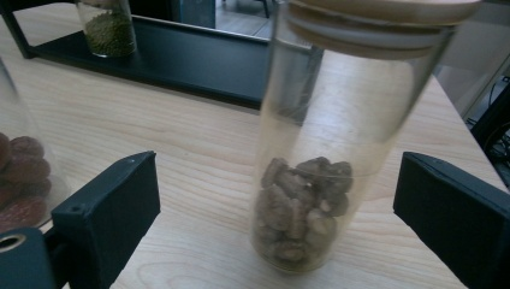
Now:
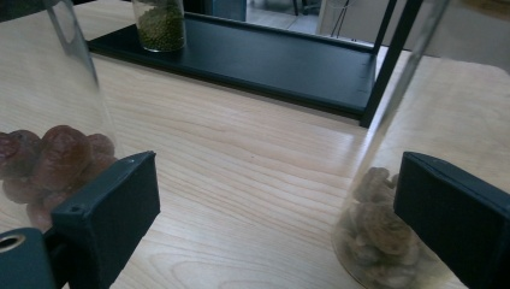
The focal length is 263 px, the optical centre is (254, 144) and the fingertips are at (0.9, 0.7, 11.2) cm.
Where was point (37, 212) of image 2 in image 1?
out of view
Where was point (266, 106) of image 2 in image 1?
[207, 107]
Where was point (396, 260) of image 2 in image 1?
[286, 235]
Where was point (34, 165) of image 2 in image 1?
out of view
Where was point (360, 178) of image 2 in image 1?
[264, 168]
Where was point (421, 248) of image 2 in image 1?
[308, 225]
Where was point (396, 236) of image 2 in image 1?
[277, 214]
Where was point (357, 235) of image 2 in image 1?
[258, 217]
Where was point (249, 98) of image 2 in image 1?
[192, 100]
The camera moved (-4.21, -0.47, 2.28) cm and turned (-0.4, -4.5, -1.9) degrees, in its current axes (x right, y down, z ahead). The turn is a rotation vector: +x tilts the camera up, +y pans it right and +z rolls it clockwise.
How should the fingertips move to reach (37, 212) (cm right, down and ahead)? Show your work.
In image 1: out of view, so can't triangulate
Depth ≈ 13.5 cm
Right of the camera ≈ -11.3 cm
Down from the camera ≈ 3.6 cm
From the fingertips = (right, down, depth) - fingertips = (-11.3, 3.6, 13.5) - (0.9, 0.7, 11.2) = (-12.2, 2.9, 2.3) cm
Is that point where the fingertips would close? no
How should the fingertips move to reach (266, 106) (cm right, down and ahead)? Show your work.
In image 1: (207, 107)
Lens distortion: small
Corrected for the turn = (207, 107) rotated by (0.4, 4.5, 1.9) degrees = (229, 104)
Disparity in x = 229 - 266 = -37 px
Pixels from centre = 229 - 254 = -25 px
Depth = (focal length × move right - pixels from centre × move ahead) / disparity = (263 × (-4.21) - (-25) × 2.28) / (-37) = (-1107.23 - (-57)) / (-37) = -1050.23 / (-37) = 28.4 cm
Right of the camera = (x - centre x) × depth / focal length = (266 - 254) × 28.4 / 263 = 1.3 cm
Down from the camera = (y - centre y) × depth / focal length = (106 - 144) × 28.4 / 263 = -4.1 cm
From the fingertips = (right, down, depth) - fingertips = (1.3, -4.1, 28.4) - (0.9, 0.7, 11.2) = (0.4, -4.8, 17.2) cm
Is that point where the fingertips would close? no
